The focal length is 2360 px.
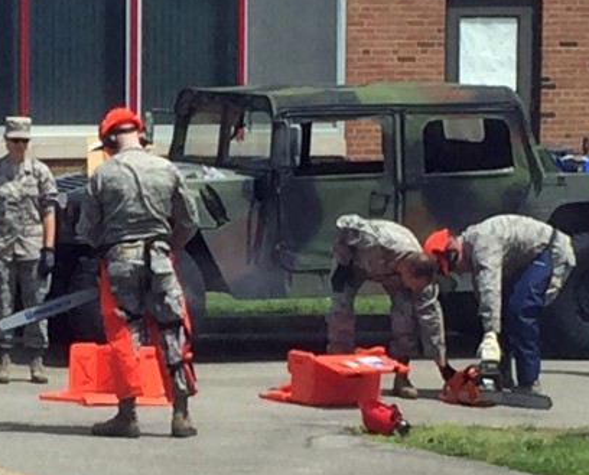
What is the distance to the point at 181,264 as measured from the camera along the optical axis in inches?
616

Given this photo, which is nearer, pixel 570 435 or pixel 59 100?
pixel 570 435

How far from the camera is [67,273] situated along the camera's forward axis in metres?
16.1

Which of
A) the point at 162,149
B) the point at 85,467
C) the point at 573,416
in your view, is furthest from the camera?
the point at 162,149

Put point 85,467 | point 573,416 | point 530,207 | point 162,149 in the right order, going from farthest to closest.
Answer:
point 162,149 > point 530,207 > point 573,416 > point 85,467

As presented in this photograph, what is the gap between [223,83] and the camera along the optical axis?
2244 centimetres

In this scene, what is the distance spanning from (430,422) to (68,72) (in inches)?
366

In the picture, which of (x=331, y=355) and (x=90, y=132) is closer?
(x=331, y=355)

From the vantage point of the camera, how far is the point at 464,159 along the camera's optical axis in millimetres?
16638

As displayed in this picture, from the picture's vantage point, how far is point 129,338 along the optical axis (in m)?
12.5

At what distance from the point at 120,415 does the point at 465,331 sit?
17.2 feet

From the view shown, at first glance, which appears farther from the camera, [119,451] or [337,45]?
[337,45]

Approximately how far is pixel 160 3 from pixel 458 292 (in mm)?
6683

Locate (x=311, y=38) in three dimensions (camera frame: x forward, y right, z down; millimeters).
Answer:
(22733, 160, -1919)

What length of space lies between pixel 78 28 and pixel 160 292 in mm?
9989

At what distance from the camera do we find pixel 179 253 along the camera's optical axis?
50.7ft

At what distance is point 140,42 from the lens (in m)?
22.2

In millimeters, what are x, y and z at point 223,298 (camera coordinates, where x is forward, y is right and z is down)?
(18436, -557, 473)

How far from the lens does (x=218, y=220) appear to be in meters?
15.8

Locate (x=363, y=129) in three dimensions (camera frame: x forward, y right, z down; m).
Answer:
(16.36, 0.48, -0.75)

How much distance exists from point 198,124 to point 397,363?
3433 millimetres

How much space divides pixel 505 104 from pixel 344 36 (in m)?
6.09

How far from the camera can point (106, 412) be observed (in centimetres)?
1381
